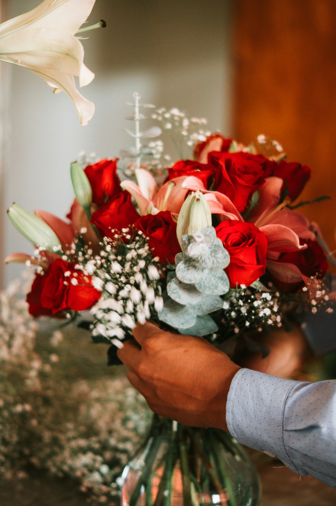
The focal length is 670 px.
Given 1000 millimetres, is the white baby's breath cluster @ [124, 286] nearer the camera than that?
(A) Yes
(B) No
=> A
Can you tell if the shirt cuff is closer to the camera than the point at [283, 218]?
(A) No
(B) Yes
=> B
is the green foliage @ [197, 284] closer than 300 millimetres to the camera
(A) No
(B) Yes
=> A
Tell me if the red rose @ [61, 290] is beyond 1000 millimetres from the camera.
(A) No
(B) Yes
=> A
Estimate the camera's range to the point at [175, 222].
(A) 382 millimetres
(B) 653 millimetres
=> B
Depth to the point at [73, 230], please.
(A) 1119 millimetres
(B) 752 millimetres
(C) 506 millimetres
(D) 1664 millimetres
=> B
